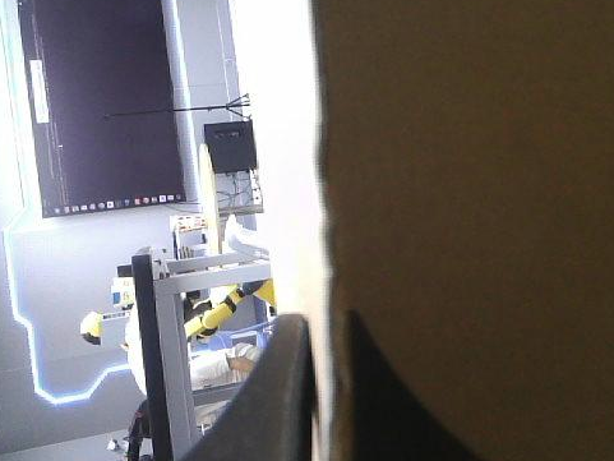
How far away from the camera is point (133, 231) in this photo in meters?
4.967

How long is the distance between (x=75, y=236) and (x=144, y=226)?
1.661 feet

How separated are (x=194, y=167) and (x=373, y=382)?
201.25 inches

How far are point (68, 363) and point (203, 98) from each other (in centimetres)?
229.5

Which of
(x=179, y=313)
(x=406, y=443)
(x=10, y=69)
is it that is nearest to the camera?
(x=406, y=443)

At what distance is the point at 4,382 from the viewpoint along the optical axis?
4782 millimetres

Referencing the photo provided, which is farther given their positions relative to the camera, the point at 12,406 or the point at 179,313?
the point at 12,406

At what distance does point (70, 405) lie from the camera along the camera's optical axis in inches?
194.53

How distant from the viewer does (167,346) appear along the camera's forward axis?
5.833 ft

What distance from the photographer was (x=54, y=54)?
472.4cm

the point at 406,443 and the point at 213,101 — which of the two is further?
the point at 213,101

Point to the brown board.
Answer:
[524, 175]

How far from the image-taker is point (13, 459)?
15.731 feet

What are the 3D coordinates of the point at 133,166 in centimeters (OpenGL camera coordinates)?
(-135.7, 50.2, -494.2)

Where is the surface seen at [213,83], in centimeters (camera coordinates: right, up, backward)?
(-76.1, 120.2, -510.9)

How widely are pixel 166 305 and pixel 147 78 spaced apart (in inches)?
140.89

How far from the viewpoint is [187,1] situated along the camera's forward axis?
499.5cm

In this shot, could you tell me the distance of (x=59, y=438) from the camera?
493.4 centimetres
